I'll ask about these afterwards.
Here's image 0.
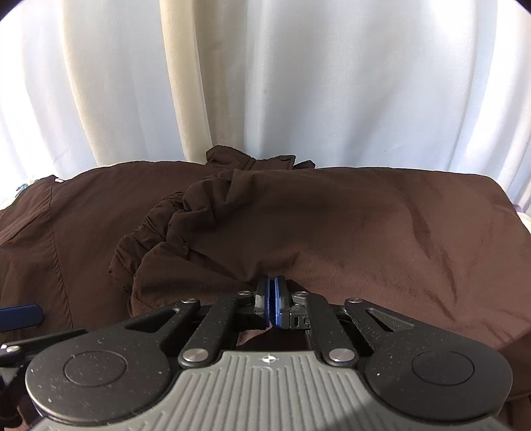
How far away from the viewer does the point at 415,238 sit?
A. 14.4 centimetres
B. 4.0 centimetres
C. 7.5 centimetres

A

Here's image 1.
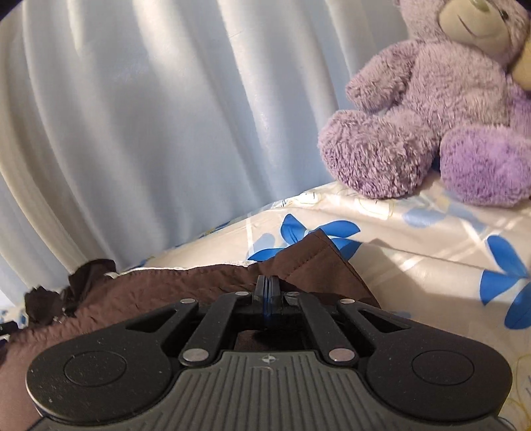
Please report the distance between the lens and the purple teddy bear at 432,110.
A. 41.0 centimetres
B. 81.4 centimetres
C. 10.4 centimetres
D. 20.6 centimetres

D

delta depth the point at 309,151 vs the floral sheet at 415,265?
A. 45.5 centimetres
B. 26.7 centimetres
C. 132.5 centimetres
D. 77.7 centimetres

B

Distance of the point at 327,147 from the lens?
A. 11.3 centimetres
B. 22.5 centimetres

B

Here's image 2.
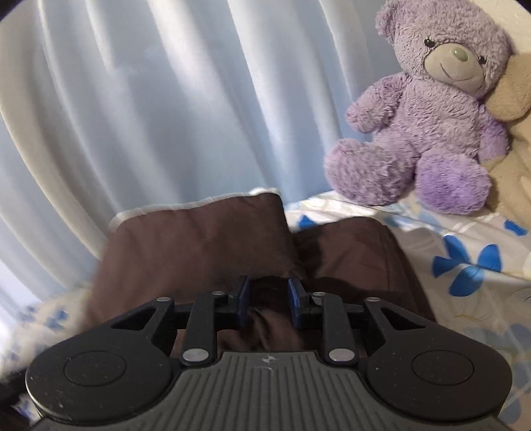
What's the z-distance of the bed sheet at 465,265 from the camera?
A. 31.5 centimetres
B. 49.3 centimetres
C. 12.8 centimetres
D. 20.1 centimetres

D

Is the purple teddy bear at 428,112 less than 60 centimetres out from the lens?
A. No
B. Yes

B

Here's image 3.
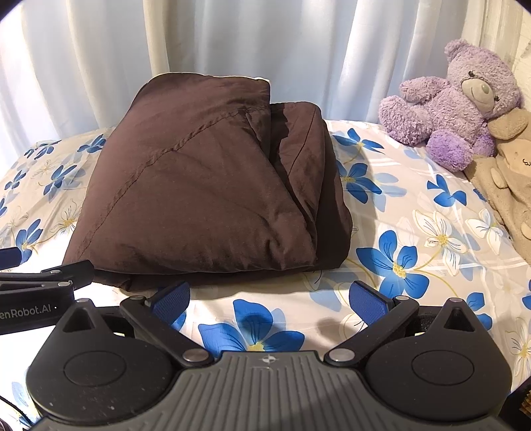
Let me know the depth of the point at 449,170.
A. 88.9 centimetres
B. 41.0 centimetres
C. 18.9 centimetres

B

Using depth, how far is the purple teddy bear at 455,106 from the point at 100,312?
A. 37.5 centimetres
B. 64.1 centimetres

B

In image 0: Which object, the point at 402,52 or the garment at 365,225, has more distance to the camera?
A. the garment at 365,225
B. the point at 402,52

B

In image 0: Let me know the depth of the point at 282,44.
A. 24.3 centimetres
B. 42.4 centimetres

A

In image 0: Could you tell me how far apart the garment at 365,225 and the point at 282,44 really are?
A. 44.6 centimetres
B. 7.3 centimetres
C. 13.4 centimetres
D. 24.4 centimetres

D

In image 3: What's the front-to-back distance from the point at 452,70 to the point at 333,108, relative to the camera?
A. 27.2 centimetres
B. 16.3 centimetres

A

